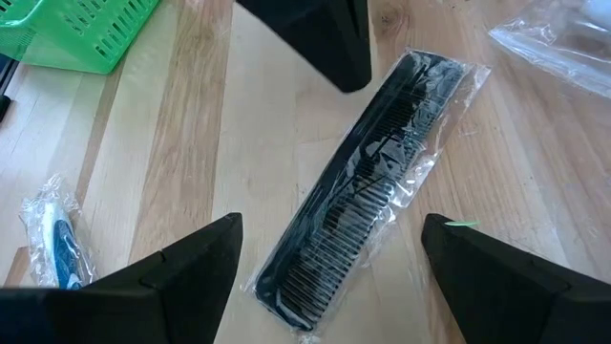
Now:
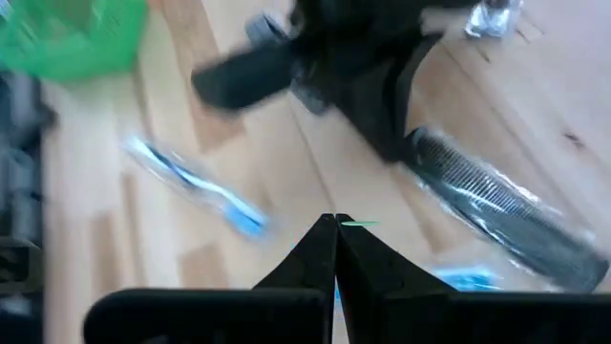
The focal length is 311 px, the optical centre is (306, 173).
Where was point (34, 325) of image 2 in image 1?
out of view
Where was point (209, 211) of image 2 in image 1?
out of view
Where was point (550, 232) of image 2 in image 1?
out of view
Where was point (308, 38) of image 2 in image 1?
moved
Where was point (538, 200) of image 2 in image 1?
out of view
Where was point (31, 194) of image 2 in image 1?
out of view
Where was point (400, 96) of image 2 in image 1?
moved
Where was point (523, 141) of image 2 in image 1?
out of view
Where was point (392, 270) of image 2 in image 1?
on the gripper
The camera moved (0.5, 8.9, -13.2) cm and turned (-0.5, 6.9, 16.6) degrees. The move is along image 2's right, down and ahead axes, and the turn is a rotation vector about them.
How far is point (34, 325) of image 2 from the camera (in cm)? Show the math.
Same point in image 1: out of view, so can't triangulate
Depth ≈ 27.4 cm
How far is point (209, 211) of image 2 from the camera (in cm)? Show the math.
Same point in image 1: out of view, so can't triangulate
Depth ≈ 25.0 cm
